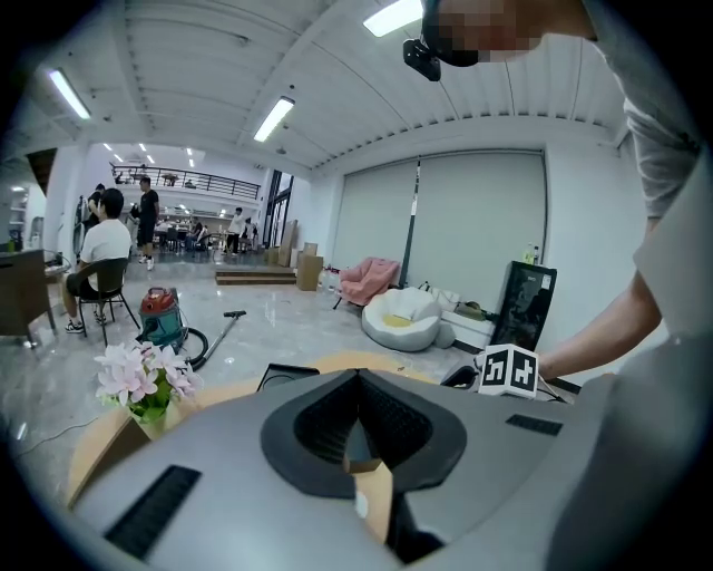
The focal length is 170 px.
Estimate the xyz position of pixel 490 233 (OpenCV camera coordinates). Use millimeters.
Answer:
(1635, -645, 1647)

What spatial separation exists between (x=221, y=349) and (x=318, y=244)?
298.8 centimetres

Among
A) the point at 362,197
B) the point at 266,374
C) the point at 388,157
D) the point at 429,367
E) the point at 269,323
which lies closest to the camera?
the point at 266,374

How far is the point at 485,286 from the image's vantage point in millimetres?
1724

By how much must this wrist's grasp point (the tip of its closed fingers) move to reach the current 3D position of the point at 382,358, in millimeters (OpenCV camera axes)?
(108, 237, 542)

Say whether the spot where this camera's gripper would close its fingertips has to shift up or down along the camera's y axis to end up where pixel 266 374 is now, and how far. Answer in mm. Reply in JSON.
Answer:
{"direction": "down", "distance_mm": 165}

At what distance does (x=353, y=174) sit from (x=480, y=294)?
10.554 ft

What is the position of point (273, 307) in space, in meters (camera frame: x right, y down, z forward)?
(-1.102, 0.271, 2.163)

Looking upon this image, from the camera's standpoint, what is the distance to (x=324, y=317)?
2.17 meters

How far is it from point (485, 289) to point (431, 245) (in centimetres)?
90.5

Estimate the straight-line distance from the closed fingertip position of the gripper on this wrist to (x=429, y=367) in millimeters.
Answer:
1587

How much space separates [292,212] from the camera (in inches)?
178.74

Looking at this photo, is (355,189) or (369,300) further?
(355,189)

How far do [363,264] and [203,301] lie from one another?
2.41 m

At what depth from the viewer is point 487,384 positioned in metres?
0.19

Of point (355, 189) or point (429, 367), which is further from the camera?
point (355, 189)

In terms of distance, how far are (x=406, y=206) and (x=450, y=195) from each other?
692 mm

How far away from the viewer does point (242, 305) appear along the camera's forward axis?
2004 millimetres

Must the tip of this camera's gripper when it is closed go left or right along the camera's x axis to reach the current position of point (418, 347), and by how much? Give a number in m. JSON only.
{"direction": "right", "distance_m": 0.632}

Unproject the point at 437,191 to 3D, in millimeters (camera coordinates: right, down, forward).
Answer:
(1177, -1367, 2064)

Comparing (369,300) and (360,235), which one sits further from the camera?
(360,235)

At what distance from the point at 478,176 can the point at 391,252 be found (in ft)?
5.44

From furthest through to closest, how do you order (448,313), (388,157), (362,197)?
(362,197), (388,157), (448,313)

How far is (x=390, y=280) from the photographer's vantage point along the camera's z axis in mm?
2419

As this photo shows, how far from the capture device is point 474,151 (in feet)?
5.33

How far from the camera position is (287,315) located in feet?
6.61

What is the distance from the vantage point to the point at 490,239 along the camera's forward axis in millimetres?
1655
